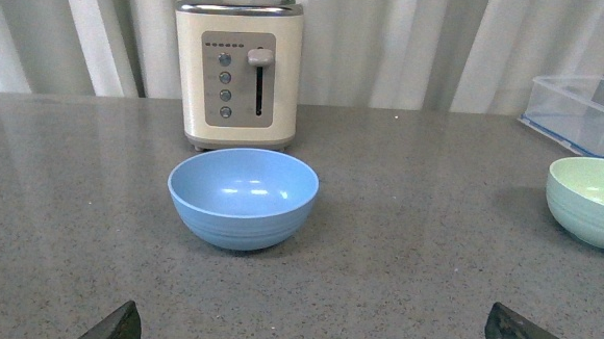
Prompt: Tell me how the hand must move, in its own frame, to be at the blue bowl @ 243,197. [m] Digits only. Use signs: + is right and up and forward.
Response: (-0.037, -0.125, 0.329)

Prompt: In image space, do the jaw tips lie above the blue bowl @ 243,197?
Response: nope

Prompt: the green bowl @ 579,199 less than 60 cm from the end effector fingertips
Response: yep

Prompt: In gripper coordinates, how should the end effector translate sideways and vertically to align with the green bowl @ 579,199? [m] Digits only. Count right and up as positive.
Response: (0.285, -0.100)

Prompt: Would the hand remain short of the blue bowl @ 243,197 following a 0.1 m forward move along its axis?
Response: yep

